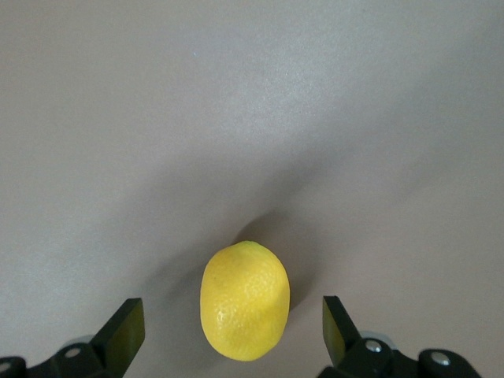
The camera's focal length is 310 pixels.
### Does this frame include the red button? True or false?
false

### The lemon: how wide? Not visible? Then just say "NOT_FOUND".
Close to 0.061 m.

